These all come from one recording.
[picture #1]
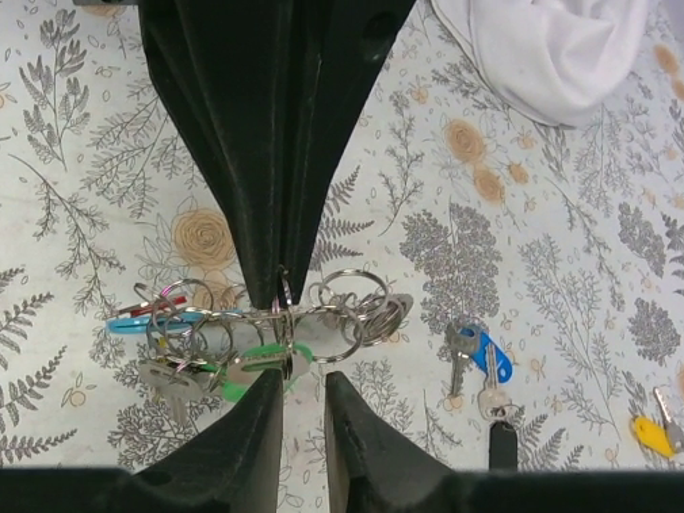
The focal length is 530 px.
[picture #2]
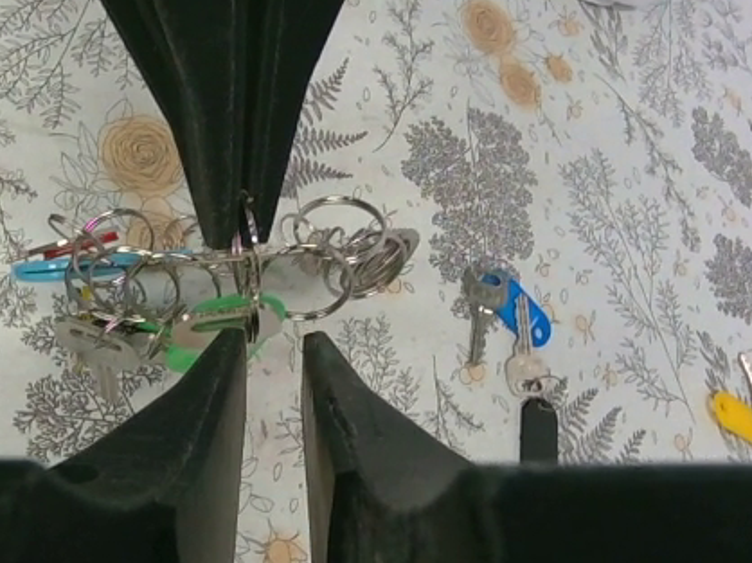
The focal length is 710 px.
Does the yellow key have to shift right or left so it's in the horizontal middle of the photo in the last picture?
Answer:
left
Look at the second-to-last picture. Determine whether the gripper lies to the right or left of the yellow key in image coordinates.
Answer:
left
